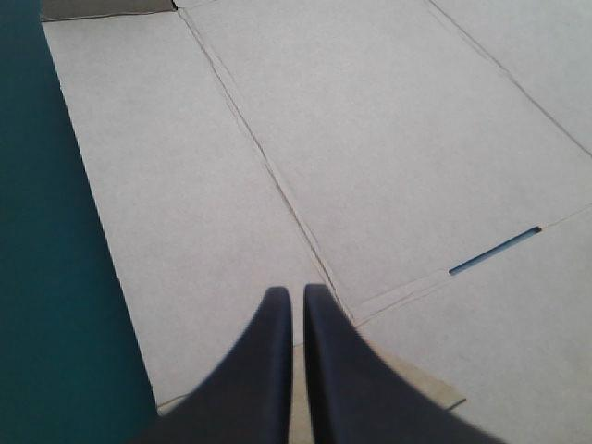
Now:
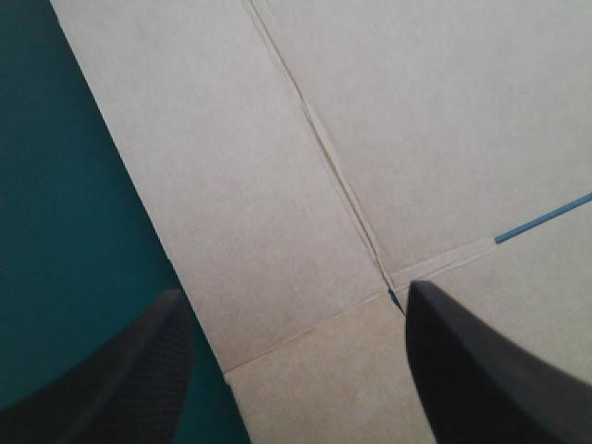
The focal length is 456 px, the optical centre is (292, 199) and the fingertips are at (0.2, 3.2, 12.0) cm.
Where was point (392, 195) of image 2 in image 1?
[347, 234]
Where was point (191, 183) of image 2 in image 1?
[154, 213]
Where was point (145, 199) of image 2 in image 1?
[106, 222]
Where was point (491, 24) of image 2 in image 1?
[420, 105]
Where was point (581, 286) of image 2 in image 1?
[543, 315]
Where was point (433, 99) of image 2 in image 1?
[378, 157]
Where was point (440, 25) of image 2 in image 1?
[379, 106]
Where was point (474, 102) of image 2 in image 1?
[414, 159]
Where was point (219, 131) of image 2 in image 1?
[187, 174]
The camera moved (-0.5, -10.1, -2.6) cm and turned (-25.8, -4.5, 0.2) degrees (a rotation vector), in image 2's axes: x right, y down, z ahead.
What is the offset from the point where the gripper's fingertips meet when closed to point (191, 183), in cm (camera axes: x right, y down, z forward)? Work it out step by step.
Same point in image 1: (154, 213)
Lens distortion: small
Without the rotation = (154, 213) rotated by (25.8, 4.5, -0.2) degrees = (182, -2)
Shift in y = -2 - 183 = -185 px
Pixels from centre = -2 - 199 = -201 px
Depth = (focal length * move down - pixels from centre * move ahead) / shift = (456 * (-10.1) - (-201) * (-2.6)) / (-185) = (-4605.6 - 522.6) / (-185) = -5128.2 / (-185) = 27.7 cm
Right of the camera = (x - centre x) * depth / focal length = (191 - 292) * 27.7 / 456 = -6.1 cm
Down from the camera = (y - centre y) * depth / focal length = (183 - 199) * 27.7 / 456 = -1.0 cm
Offset = (right, down, depth) - fingertips = (-6.1, -1.0, 27.7) - (0.2, 3.2, 12.0) = (-6.3, -4.2, 15.7) cm
Between the fingers? no
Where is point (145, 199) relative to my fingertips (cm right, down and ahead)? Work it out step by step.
Same point in image 1: (106, 222)
Lens distortion: small
Without the rotation = (106, 222) rotated by (25.8, 4.5, -0.2) degrees = (133, 9)
Shift in y = 9 - 199 = -190 px
Pixels from centre = 9 - 199 = -190 px
Depth = (focal length * move down - pixels from centre * move ahead) / shift = (456 * (-10.1) - (-190) * (-2.6)) / (-190) = (-4605.6 - 494) / (-190) = -5099.6 / (-190) = 26.8 cm
Right of the camera = (x - centre x) * depth / focal length = (145 - 292) * 26.8 / 456 = -8.6 cm
Down from the camera = (y - centre y) * depth / focal length = (199 - 199) * 26.8 / 456 = 0.0 cm
Offset = (right, down, depth) - fingertips = (-8.6, 0.0, 26.8) - (0.2, 3.2, 12.0) = (-8.8, -3.2, 14.8) cm
Between the fingers? no
